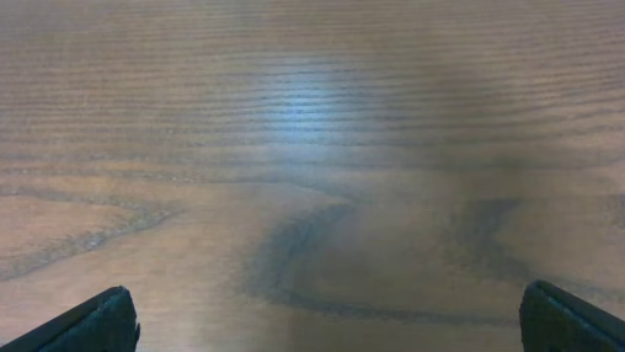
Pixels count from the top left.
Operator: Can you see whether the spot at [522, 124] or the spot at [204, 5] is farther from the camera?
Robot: The spot at [204, 5]
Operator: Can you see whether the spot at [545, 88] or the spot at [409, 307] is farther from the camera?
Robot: The spot at [545, 88]
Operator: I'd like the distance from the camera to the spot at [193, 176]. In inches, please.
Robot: 7.6 inches
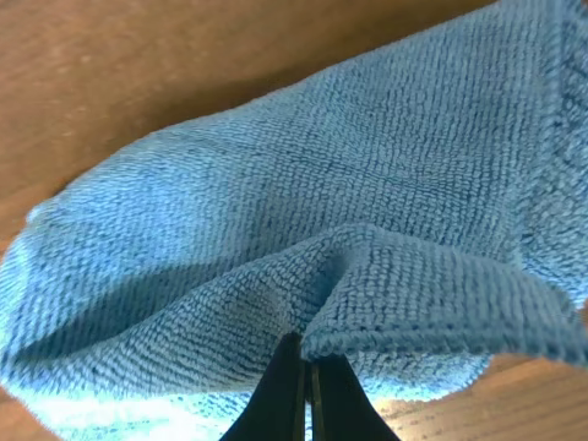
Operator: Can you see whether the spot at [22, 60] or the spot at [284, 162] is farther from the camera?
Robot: The spot at [22, 60]
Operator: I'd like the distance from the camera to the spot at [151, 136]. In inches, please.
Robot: 5.3 inches
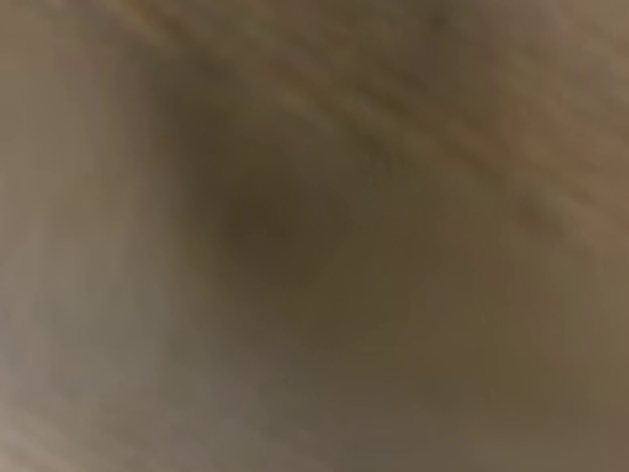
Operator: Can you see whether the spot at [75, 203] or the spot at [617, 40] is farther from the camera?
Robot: The spot at [617, 40]
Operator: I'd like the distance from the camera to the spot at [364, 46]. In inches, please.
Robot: 18.6 inches
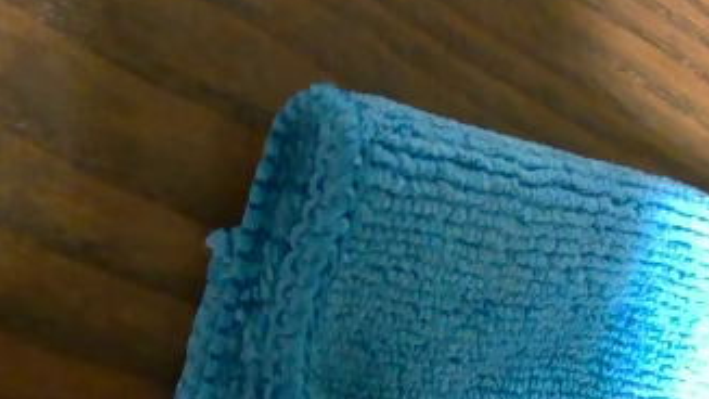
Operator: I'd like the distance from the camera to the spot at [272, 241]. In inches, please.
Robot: 3.3 inches
